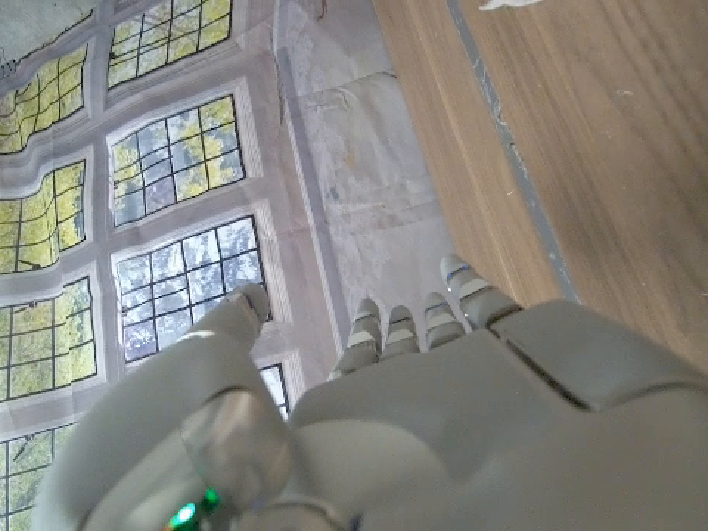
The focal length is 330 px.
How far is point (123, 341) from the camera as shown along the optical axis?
542 mm

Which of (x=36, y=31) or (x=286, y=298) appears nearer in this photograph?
(x=286, y=298)

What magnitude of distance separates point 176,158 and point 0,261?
425mm

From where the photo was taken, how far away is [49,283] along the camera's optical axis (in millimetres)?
639

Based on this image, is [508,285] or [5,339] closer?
[508,285]

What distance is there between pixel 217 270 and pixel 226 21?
458mm

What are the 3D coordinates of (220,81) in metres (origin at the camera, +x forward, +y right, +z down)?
(0.613, -0.250, -0.314)

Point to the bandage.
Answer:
[506,2]

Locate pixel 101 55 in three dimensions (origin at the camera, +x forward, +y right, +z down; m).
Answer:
(0.690, -0.538, -0.410)

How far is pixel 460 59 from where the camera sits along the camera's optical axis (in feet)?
0.996

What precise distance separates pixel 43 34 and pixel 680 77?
119.1 centimetres

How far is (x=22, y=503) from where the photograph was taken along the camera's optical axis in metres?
0.525

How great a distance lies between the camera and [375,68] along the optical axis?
58.6 cm

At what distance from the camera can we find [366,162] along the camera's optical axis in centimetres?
54.5

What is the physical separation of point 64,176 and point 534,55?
81.8 cm

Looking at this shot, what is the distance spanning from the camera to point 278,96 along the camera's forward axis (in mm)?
586

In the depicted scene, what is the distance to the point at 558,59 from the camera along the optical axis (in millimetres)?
182
